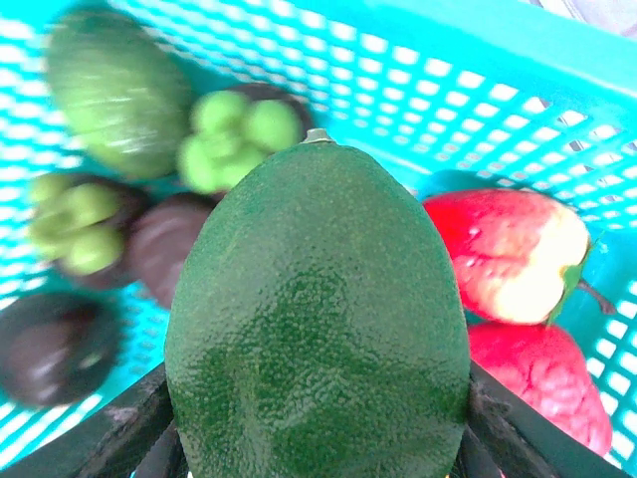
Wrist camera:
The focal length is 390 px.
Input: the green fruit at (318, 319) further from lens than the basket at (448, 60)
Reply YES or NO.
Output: NO
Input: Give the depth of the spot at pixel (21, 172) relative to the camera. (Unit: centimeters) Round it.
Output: 19 centimeters
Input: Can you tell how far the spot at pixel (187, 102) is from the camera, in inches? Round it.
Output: 7 inches
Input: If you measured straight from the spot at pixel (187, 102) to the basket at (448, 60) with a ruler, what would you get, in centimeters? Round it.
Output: 12 centimeters
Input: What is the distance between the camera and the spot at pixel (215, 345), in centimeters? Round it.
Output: 7 centimeters
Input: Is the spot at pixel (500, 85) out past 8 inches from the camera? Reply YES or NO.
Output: NO
